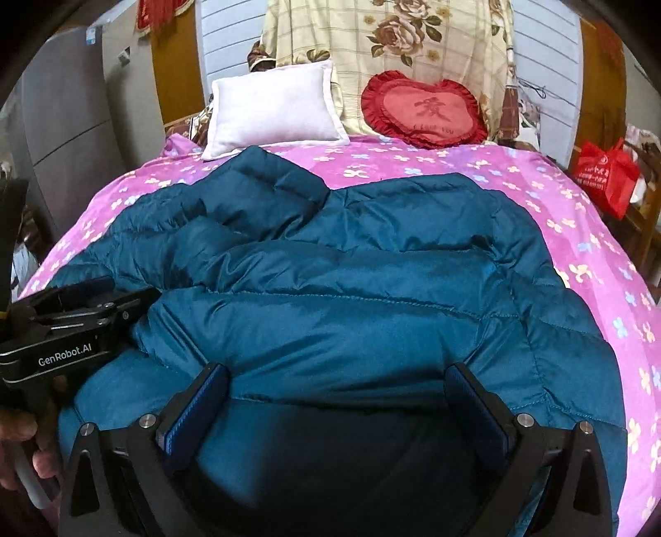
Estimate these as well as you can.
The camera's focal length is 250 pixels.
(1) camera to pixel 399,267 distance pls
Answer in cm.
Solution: 12.6
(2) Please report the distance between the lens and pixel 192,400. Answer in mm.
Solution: 78
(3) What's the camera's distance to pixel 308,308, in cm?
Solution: 11.6
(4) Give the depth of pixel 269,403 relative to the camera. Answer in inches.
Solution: 4.1
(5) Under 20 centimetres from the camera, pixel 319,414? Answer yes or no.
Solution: Yes.
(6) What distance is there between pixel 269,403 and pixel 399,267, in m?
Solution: 0.091
